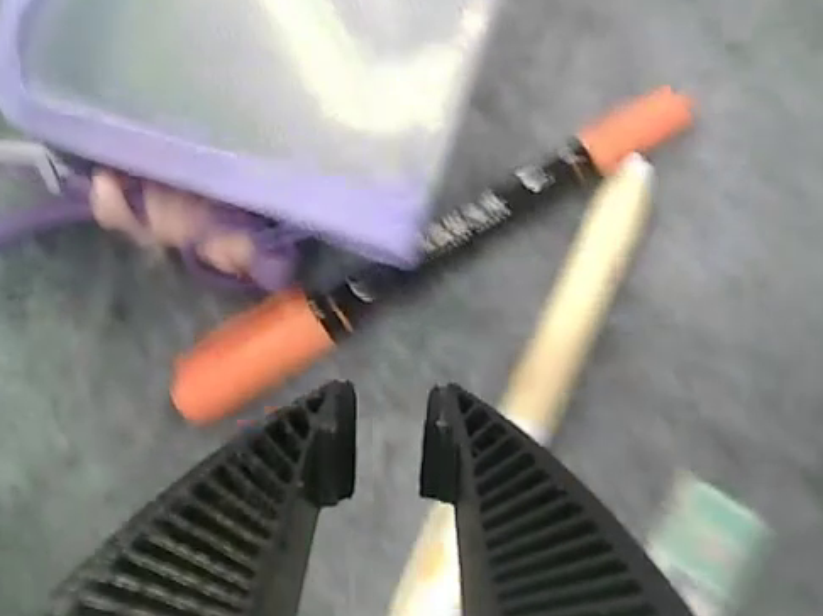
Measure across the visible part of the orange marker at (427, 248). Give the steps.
Real span ~ 14.1 cm
Edge pixels: (173, 400), (684, 96)
Span in the image = sqrt((684 - 173)**2 + (400 - 96)**2) = 595 px
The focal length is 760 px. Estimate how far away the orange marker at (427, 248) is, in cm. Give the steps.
Depth = focal length * real span / span in the image = 760 * 14.1 / 595 = 18.0 cm
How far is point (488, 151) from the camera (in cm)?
19.2
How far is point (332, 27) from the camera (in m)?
0.200
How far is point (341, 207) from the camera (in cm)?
17.0
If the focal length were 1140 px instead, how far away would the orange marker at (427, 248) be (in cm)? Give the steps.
Depth = focal length * real span / span in the image = 1140 * 14.1 / 595 = 27.0 cm
